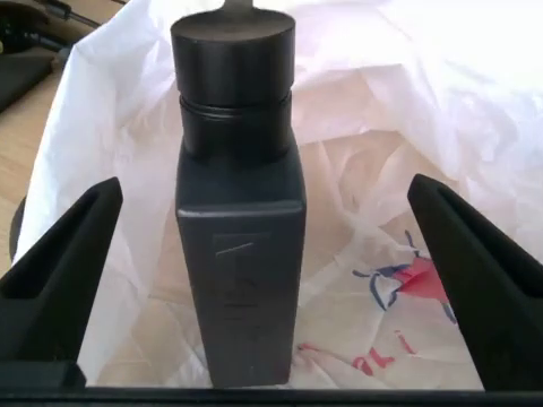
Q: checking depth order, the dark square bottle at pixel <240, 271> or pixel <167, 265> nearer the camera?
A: dark square bottle at pixel <240, 271>
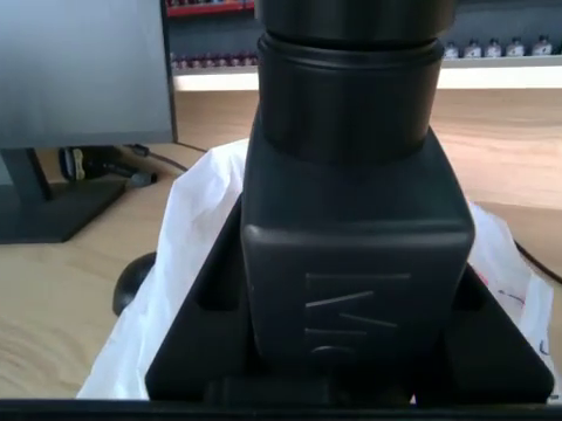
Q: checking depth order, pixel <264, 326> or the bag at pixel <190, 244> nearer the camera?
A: pixel <264, 326>
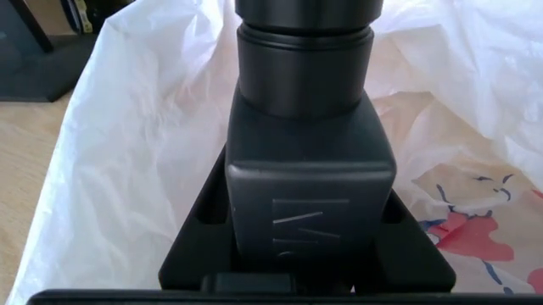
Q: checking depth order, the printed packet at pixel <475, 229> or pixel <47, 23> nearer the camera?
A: printed packet at pixel <475, 229>
